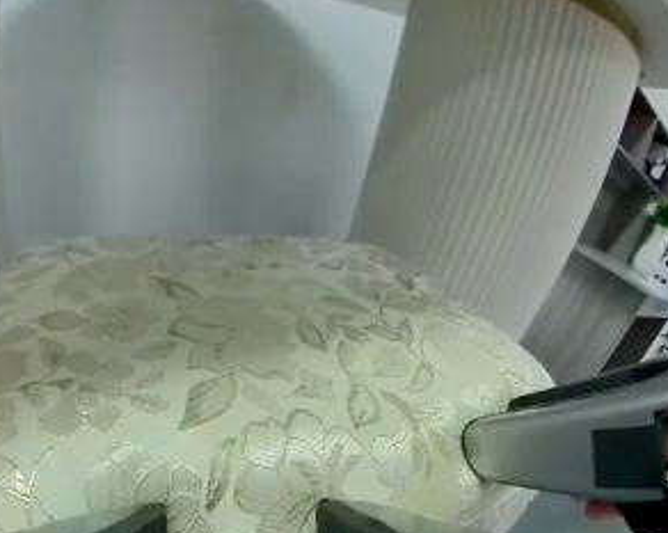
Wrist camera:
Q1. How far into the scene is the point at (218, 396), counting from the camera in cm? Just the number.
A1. 10.2

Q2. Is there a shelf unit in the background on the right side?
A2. Yes, there is.

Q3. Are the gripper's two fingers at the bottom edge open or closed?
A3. The gripper is open, with a gap between its fingers.

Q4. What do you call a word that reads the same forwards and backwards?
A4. A palindrome

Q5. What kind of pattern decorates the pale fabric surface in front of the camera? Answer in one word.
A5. Floral

